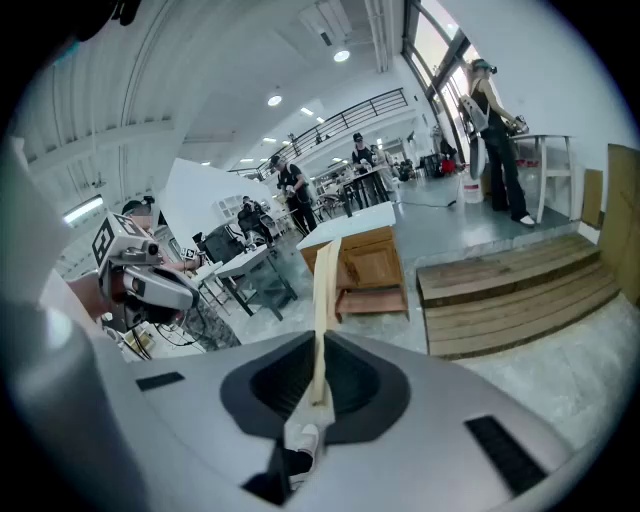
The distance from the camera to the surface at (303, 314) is 157 centimeters.
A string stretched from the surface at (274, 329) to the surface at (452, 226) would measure 218 centimeters.
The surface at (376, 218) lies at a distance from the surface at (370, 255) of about 21 centimeters.
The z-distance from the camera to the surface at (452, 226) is 123 centimeters.
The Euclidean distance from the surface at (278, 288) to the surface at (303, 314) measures 58 centimeters.
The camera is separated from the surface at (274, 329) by 154 centimeters.
